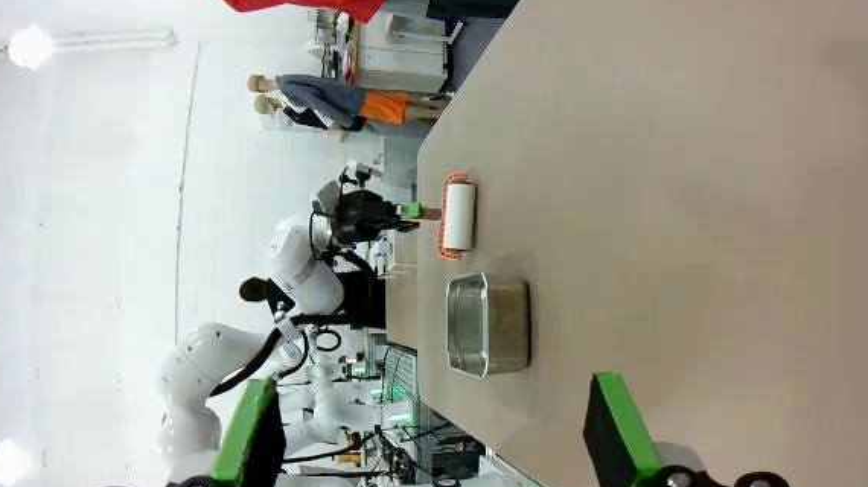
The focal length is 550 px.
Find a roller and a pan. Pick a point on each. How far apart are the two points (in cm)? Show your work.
Roller: at (460, 216), depth ≈ 83.8 cm
Pan: at (488, 323), depth ≈ 59.4 cm
Offset in the image plane ≈ 13.0 cm
Depth offset = 83.8 - 59.4 = 24.4 cm
Distance = √(offset in the image plane² + depth offset²) = √(13.0² + 24.4²) = 27.6 cm
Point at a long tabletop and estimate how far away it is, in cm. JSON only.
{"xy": [718, 113], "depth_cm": 32.1}
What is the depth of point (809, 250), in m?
0.248
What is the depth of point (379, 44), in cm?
436.9
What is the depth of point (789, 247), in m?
0.264
